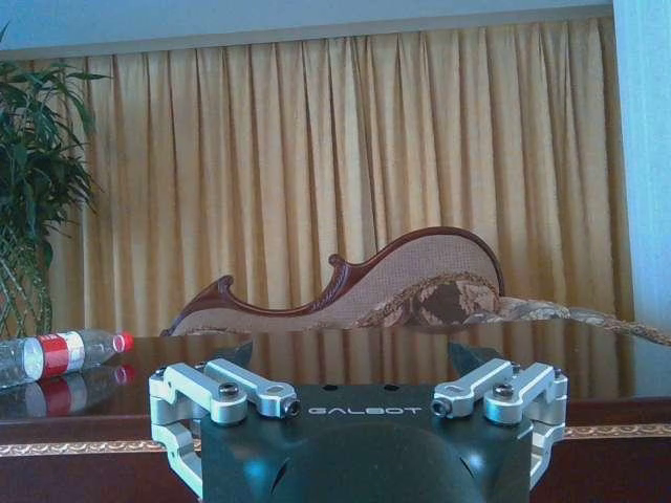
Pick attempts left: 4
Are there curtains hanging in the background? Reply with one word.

Yes

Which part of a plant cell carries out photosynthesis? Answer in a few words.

The chloroplast

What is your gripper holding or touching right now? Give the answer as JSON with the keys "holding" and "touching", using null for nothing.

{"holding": null, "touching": null}

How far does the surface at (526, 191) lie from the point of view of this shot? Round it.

Roughly 2.5 metres.

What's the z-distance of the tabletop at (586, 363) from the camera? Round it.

Roughly 0.5 metres.

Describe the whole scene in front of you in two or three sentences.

A glossy dark wooden table stretches out ahead, with a clear plastic bottle with a red cap lying on its side at the left. Behind it are a curvy wood-framed piece of upholstered furniture and a leafy green plant, in front of long yellowish curtains. The open gripper is visible at the bottom of the view.

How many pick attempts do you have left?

4 pick attempts

